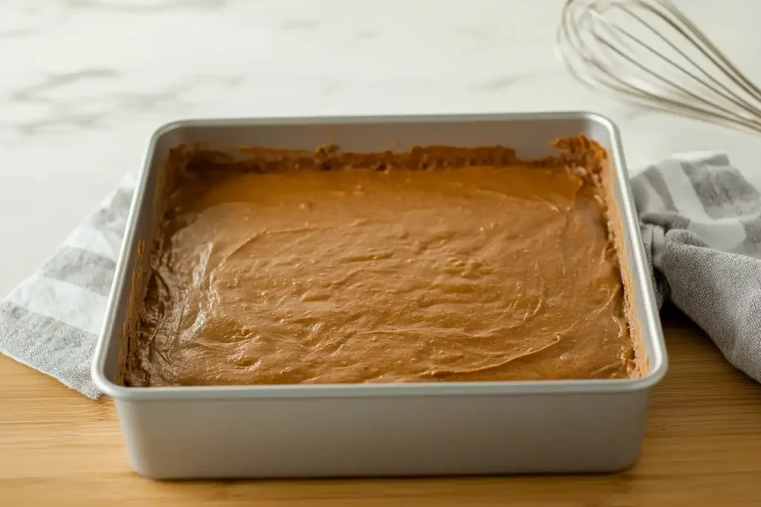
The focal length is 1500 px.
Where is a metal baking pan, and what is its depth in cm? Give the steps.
Location: (384, 409)
Edges: (92, 368), (658, 336)
Apparent span = √((658 − 92)² + (368 − 336)²) = 567 px
True span ≈ 23.5 cm
Depth = focal length × true span / apparent span = 1500 × 23.5 / 567 = 62.2 cm
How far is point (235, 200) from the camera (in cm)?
77.0
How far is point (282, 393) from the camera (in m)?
0.599
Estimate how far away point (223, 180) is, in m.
0.783
